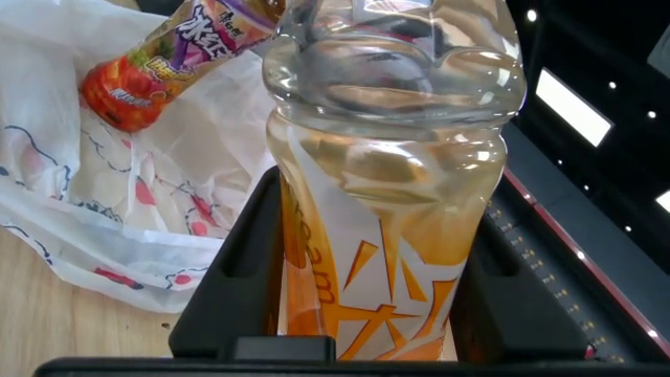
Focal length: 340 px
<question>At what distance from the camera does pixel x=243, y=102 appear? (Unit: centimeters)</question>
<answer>about 42.4 centimeters</answer>
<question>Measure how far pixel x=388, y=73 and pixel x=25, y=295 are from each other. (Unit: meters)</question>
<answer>about 0.214 meters</answer>
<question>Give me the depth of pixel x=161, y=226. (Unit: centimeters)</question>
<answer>about 29.2 centimeters</answer>
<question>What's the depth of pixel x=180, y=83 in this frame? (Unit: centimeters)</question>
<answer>about 31.7 centimeters</answer>
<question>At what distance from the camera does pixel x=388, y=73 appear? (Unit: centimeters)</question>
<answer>about 7.3 centimeters</answer>
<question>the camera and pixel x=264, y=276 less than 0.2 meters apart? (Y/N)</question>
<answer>Y</answer>
